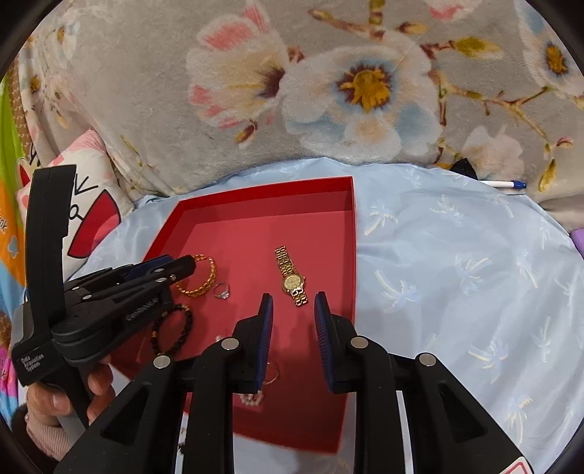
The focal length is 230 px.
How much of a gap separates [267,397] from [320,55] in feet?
1.180

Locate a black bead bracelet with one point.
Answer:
(179, 328)

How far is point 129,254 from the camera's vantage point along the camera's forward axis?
1.139 ft

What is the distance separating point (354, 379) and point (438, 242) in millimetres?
201

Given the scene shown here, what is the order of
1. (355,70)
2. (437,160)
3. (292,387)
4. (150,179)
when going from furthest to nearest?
1. (150,179)
2. (437,160)
3. (355,70)
4. (292,387)

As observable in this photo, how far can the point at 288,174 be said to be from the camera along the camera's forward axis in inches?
13.88

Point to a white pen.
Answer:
(504, 184)

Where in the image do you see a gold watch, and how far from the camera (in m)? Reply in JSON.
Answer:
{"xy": [292, 279], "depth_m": 0.216}

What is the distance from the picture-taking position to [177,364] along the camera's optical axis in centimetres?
6.7

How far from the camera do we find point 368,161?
32.3cm

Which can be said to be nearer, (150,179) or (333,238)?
(333,238)

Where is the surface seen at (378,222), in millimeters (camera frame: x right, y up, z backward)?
(96, 26, -244)

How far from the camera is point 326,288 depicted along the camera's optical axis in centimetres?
20.8

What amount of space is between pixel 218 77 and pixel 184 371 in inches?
13.47

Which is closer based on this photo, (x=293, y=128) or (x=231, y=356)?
(x=231, y=356)

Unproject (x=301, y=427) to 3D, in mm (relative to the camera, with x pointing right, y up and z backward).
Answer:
(6, -143, -134)

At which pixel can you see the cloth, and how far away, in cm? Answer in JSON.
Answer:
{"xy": [456, 274], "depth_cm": 18.2}

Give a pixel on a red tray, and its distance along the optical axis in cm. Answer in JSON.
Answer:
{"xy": [256, 197], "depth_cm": 27.1}

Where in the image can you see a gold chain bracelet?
(204, 288)

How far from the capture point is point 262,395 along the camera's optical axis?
6.18 inches

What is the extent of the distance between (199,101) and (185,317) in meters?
0.314

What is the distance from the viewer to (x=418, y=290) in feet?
0.623

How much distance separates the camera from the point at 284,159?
0.364m
